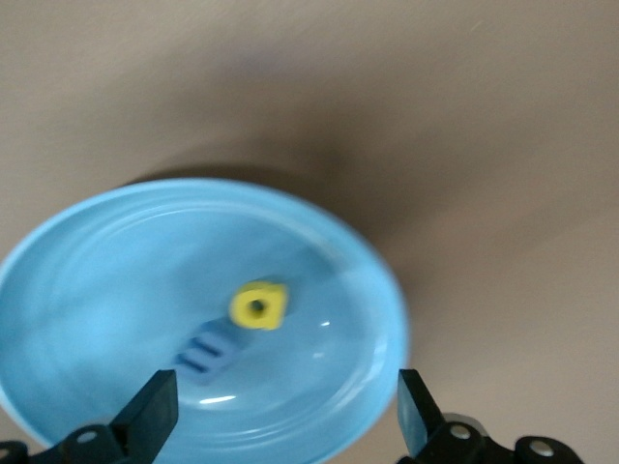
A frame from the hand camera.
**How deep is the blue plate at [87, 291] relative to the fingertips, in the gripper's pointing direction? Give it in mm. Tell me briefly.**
19 mm.

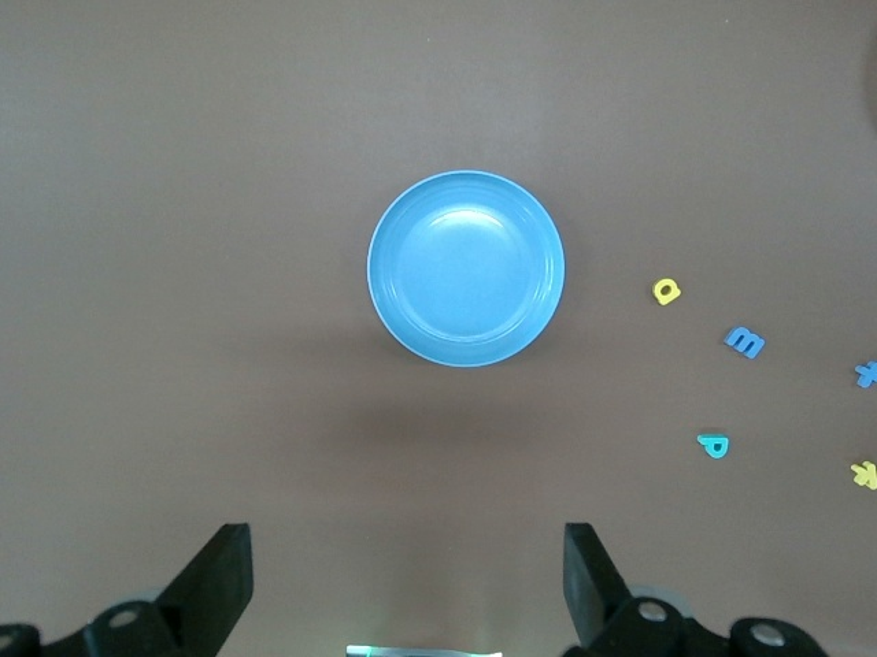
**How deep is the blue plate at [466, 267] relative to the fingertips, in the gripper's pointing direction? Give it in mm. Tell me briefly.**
397 mm.

